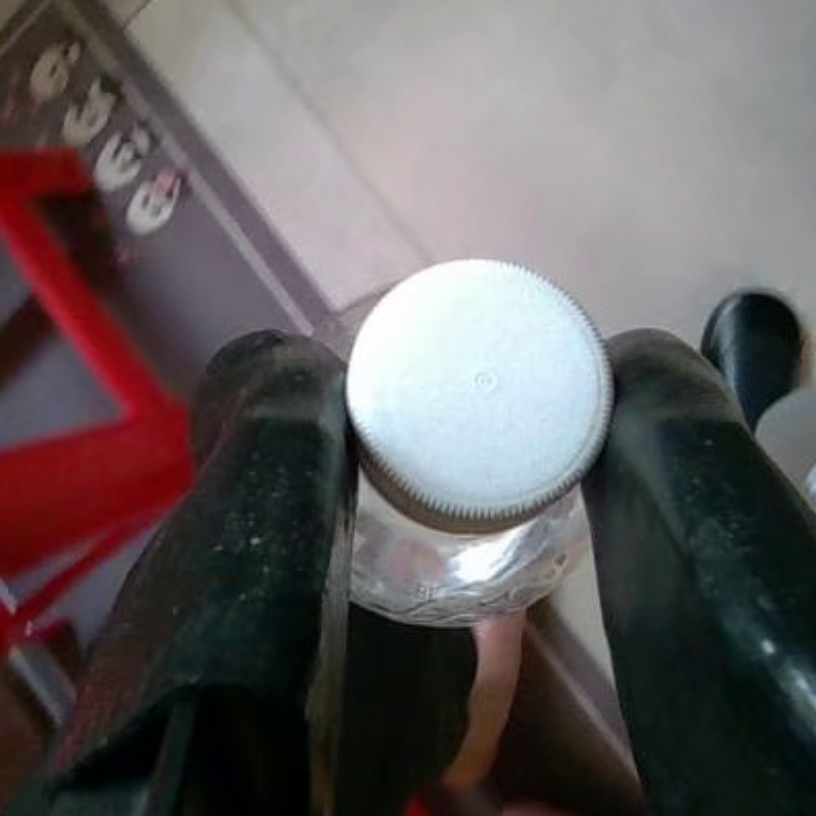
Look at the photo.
Query: How wide is the white cap at <479, 369>, so I know how far to open the claw (cm)?
Result: 2.6
